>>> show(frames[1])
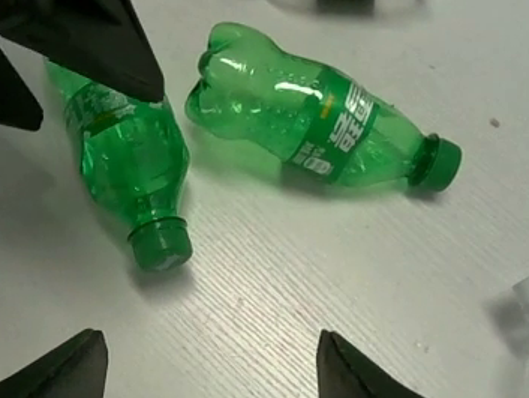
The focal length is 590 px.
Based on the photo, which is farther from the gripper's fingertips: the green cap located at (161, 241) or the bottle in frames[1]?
The bottle

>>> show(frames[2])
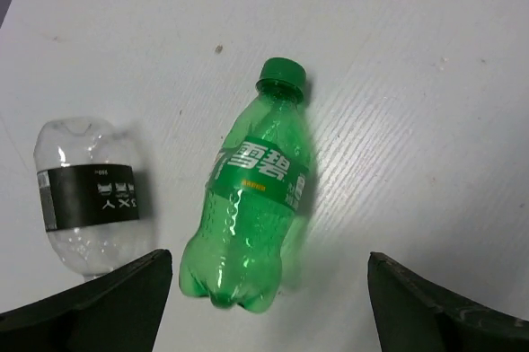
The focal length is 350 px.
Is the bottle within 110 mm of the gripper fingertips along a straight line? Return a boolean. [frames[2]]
True

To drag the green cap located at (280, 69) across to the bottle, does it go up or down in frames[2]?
Down

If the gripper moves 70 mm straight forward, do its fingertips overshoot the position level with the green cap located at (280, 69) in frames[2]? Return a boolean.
False

